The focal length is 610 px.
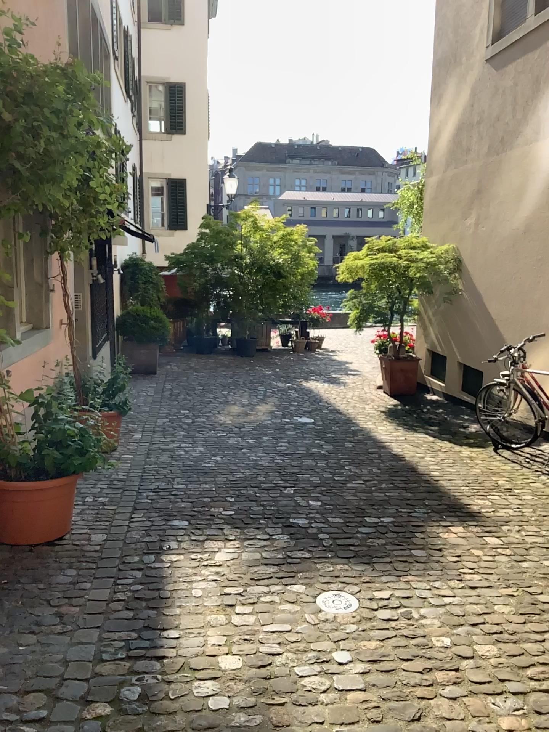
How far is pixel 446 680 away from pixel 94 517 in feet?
7.42

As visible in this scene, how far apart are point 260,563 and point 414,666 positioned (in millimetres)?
1025

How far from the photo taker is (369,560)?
3197 mm

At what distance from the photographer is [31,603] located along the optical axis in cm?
267

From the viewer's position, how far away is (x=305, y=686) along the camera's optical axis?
2.14 meters

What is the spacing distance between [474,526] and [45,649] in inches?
100

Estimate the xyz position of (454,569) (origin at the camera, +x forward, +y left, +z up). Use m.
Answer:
(3.13, -0.91, -1.05)

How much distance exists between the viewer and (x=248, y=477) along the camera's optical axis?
458 cm

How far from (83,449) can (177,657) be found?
152 cm

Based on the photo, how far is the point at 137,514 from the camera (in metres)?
3.74

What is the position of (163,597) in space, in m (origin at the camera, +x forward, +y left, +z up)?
(2.73, 0.50, -1.04)

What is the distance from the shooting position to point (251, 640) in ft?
7.89

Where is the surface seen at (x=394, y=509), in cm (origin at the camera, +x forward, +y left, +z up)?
(403, -78, -95)

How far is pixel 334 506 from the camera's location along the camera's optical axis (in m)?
4.03

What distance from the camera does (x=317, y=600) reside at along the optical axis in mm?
2744

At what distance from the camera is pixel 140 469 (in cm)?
468
